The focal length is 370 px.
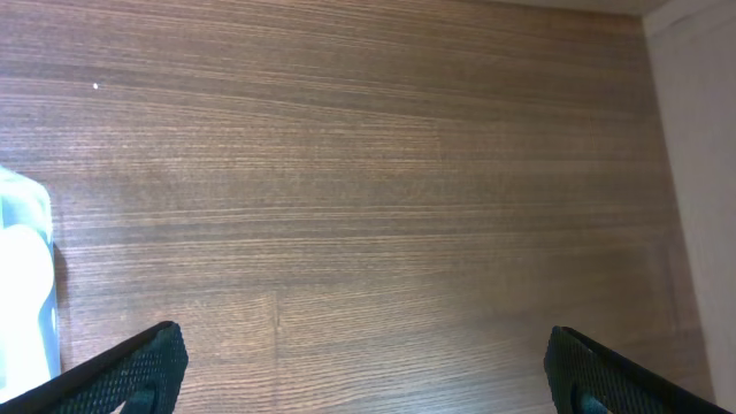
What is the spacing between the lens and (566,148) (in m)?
0.420

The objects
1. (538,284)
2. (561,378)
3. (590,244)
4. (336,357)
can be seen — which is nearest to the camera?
(561,378)

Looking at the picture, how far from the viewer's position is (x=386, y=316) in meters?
0.337

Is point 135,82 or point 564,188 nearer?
point 135,82

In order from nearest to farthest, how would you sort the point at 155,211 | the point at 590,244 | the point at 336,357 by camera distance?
the point at 155,211 < the point at 336,357 < the point at 590,244

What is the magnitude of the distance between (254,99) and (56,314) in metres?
0.224

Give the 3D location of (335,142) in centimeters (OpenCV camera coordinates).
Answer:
(-2.7, -5.9, 34.7)

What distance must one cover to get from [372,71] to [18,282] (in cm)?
33.0

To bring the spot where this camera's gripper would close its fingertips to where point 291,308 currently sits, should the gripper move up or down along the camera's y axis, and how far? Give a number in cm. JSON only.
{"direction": "down", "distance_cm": 5.2}

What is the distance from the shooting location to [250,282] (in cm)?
31.0

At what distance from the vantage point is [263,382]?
30.2 cm

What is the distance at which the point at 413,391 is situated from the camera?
0.334 metres

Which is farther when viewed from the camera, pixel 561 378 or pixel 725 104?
pixel 725 104

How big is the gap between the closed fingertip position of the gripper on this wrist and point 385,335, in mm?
254

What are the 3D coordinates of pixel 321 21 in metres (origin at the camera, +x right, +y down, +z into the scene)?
(-0.042, -0.179, 0.359)

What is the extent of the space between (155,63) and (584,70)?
1.518 feet

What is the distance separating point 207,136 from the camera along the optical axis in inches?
12.45

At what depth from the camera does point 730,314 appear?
418 mm

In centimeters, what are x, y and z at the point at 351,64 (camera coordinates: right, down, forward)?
(-1.3, -13.7, 36.2)

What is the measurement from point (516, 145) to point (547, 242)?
10.9 cm

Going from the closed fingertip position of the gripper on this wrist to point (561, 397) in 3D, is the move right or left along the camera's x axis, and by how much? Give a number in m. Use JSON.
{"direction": "right", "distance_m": 0.047}

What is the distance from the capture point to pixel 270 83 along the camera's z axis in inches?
13.27

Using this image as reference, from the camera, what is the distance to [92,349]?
0.273 meters

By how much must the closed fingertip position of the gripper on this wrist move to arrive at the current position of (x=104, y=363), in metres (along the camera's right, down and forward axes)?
(-0.048, -0.005, -0.026)

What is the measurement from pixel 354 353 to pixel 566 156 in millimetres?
314

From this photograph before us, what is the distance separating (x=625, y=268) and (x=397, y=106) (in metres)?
0.317

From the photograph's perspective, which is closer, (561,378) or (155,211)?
(561,378)
